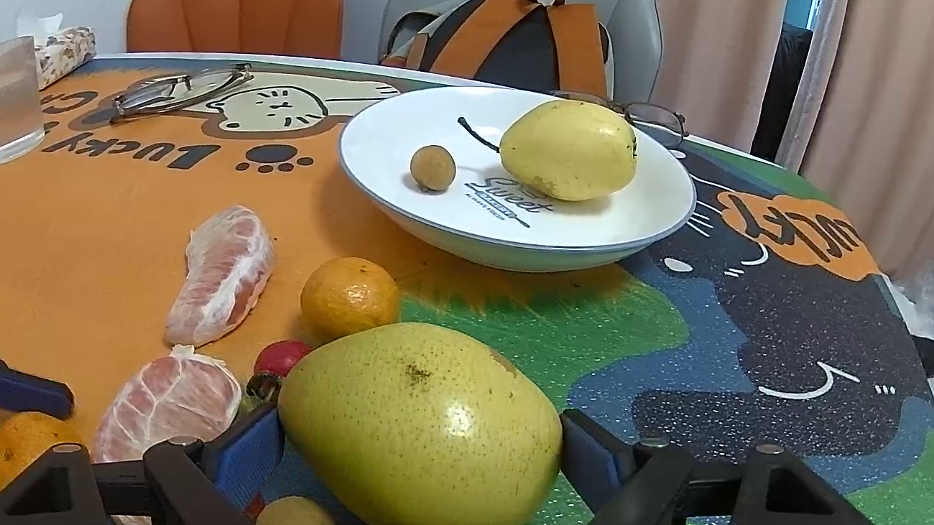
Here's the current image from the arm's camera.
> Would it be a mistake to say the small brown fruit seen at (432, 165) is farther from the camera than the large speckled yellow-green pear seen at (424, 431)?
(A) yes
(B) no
(B) no
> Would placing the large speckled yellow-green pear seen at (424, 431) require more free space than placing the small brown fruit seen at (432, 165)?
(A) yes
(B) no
(A) yes
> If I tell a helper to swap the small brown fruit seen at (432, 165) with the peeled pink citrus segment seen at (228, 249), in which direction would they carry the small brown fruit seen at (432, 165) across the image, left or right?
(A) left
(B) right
(A) left
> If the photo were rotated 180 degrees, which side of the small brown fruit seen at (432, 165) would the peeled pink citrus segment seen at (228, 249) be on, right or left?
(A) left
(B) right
(B) right
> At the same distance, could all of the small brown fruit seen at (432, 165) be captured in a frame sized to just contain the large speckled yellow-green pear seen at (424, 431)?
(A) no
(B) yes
(B) yes
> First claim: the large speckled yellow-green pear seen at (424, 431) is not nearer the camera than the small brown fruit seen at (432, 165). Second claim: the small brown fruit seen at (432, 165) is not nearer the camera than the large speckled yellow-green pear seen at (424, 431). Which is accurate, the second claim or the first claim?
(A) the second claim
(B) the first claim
(A) the second claim
